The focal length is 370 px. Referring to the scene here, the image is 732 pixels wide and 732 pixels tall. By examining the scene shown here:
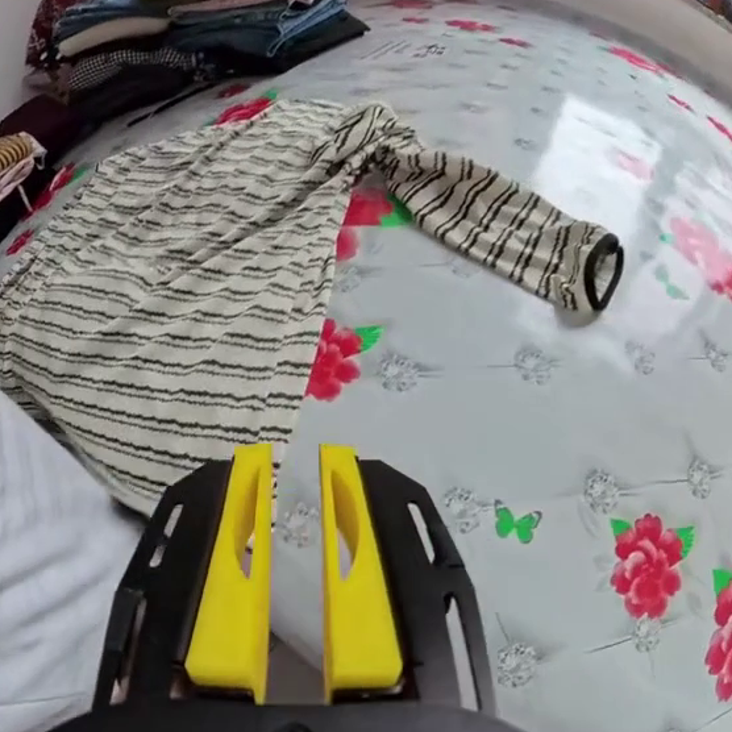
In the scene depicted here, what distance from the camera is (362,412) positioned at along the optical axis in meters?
0.364

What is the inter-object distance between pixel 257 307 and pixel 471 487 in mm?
307

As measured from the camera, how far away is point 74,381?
0.416 m

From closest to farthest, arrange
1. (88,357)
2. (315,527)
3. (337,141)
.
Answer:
(315,527) < (88,357) < (337,141)

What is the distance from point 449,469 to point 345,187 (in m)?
0.398

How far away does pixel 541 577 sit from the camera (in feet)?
0.921

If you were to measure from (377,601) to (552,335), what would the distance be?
0.400 m

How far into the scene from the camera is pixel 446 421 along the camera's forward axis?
35.5 centimetres

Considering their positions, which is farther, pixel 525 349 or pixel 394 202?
pixel 394 202

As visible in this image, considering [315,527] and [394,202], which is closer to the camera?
[315,527]

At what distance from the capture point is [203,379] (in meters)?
0.389

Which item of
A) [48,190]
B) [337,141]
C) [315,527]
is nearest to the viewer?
[315,527]

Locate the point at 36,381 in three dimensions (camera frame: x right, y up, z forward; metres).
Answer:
(-0.503, 0.006, 0.429)

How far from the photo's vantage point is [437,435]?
0.349 metres

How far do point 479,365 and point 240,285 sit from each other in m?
0.298

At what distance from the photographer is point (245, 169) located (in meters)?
0.559

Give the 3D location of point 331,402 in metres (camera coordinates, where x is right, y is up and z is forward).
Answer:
(-0.035, -0.036, 0.372)

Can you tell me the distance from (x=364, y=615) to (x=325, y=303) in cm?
39.3

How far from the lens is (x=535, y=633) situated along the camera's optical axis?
255 mm

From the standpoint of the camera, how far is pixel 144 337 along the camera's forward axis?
432 millimetres

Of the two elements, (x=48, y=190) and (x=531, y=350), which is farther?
(x=48, y=190)

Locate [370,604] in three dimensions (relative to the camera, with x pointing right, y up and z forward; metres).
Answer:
(0.003, -0.046, 0.063)

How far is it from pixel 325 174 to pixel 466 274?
25.8cm
